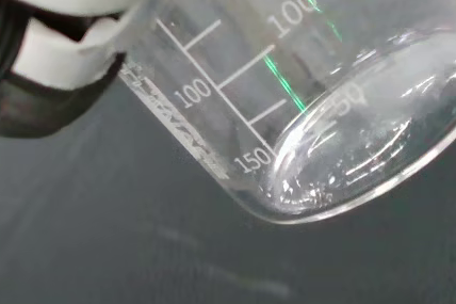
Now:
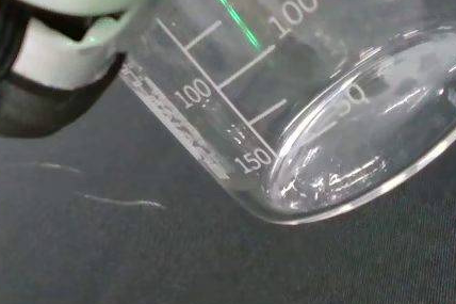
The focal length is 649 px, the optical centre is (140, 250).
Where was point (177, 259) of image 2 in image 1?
out of view
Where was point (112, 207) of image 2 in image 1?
[247, 284]
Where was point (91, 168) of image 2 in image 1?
[217, 242]
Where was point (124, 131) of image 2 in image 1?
[246, 213]
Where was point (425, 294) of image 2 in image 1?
out of view
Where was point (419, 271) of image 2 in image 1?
out of view
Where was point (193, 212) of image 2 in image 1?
out of view
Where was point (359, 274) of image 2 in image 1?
out of view
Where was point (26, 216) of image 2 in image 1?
[156, 276]
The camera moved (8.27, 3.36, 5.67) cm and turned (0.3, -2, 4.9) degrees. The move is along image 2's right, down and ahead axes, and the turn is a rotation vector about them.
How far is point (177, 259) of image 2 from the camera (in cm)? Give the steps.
Match in image 1: out of view, so can't triangulate
Depth: about 23.6 cm
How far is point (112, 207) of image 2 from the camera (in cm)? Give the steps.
Match in image 1: (247, 284)
Lens distortion: small
Corrected for the turn = (247, 284) rotated by (-0.3, 2, -4.9) degrees = (273, 277)
Shift in x = 273 - 112 = 161 px
Pixels from centre = 273 - 140 = 133 px
Depth = (focal length * move right - pixels from centre * move ahead) / shift = (649 * 8.27 - 133 * 5.67) / 161 = (5367.23 - 754.11) / 161 = 4613.12 / 161 = 28.7 cm
